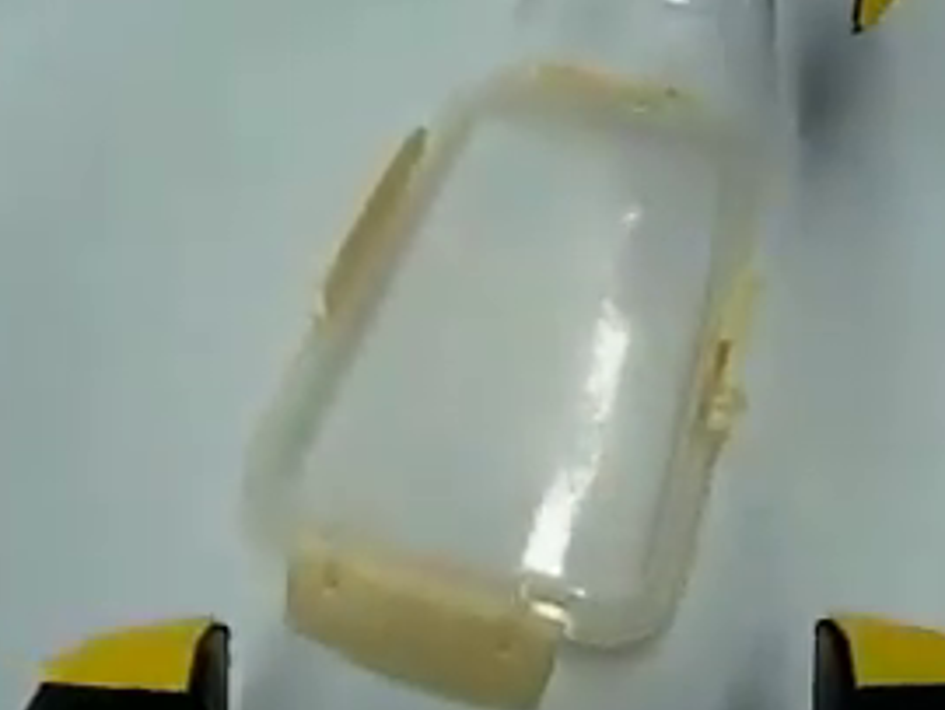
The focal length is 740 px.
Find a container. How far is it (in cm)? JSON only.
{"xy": [488, 442], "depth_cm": 18.3}
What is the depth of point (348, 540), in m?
0.165
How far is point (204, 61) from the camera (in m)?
0.271
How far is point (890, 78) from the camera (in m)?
0.288
